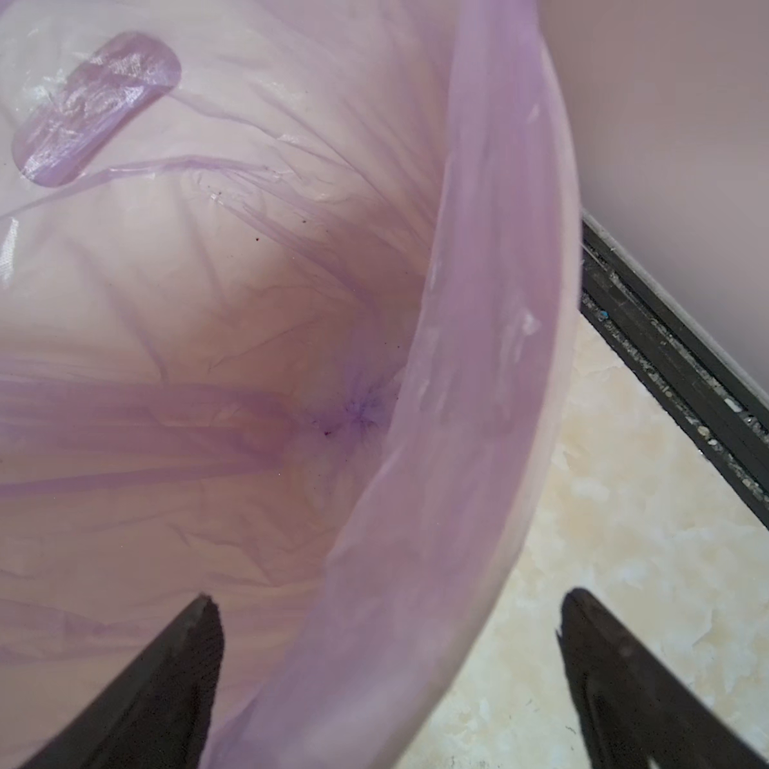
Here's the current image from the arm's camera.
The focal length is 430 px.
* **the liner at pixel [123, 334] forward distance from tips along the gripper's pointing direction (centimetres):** 15.1
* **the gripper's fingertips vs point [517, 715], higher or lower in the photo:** higher
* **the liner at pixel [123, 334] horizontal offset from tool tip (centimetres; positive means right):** -13.7
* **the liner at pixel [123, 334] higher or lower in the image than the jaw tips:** higher
